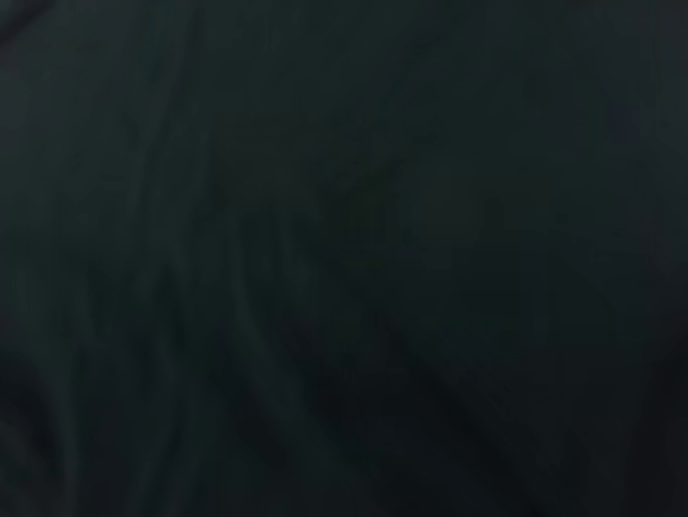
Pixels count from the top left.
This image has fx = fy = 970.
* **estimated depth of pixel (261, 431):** 26.8 centimetres
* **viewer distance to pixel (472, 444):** 23.6 centimetres
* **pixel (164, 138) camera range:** 34.2 centimetres
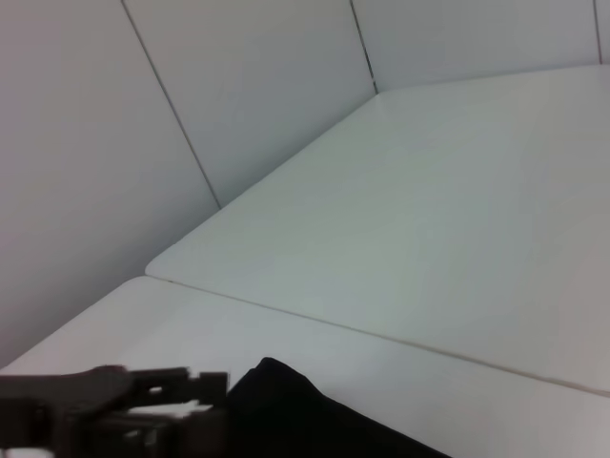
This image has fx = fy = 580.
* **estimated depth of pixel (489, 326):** 44.1 centimetres
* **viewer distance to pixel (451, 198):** 63.8 centimetres
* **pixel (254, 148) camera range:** 92.8 centimetres
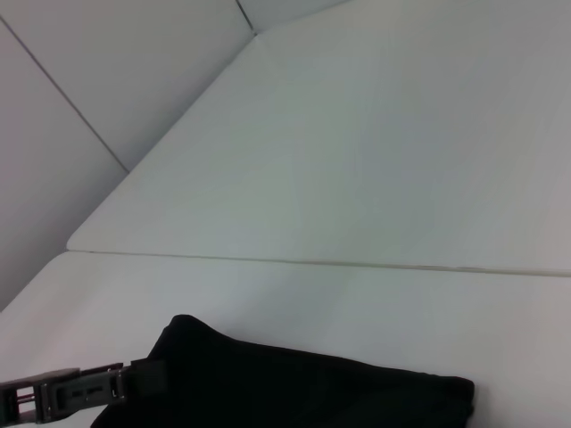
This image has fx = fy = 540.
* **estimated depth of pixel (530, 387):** 29.8 centimetres
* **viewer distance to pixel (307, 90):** 75.8 centimetres
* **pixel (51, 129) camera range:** 79.7 centimetres
